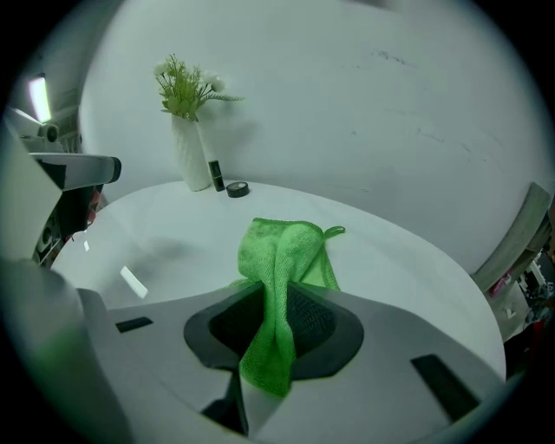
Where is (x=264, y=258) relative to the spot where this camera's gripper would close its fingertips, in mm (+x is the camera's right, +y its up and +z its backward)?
(-4, 17, -11)

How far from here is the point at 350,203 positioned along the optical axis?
0.313 m

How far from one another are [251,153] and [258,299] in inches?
12.97

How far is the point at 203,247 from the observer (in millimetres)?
171

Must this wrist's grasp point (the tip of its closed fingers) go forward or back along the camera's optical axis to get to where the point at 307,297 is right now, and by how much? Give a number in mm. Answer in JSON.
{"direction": "back", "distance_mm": 28}

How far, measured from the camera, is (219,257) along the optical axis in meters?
0.158

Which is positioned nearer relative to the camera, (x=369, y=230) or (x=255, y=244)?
(x=255, y=244)

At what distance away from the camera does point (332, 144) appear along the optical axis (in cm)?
25.3

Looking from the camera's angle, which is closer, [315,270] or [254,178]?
[315,270]

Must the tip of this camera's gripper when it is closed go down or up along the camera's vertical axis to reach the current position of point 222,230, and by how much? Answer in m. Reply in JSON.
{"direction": "up", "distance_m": 0.036}

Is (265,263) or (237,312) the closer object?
(237,312)

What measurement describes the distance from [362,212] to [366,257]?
108mm

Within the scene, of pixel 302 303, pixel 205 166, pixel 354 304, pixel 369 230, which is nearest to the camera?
pixel 354 304

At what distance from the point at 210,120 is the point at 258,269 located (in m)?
0.397

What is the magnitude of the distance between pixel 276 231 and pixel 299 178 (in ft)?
0.738

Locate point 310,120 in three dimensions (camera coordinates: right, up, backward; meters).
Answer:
(0.070, 0.214, -0.238)

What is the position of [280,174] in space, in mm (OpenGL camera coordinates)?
(8, 116, -329)

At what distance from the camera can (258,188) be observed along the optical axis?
0.307m

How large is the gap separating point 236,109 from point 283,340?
0.428 m

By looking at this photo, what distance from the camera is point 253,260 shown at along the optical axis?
12.1 centimetres

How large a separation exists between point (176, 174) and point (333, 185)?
0.564 meters

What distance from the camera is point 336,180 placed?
0.971 ft

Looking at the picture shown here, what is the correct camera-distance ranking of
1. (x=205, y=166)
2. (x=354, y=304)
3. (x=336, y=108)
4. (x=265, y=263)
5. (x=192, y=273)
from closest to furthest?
(x=354, y=304), (x=265, y=263), (x=192, y=273), (x=336, y=108), (x=205, y=166)

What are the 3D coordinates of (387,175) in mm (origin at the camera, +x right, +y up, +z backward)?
(258, 104, -247)

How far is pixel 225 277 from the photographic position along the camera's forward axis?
134 millimetres

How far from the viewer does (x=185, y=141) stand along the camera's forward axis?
240 millimetres

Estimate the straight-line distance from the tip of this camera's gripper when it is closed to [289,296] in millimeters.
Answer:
21
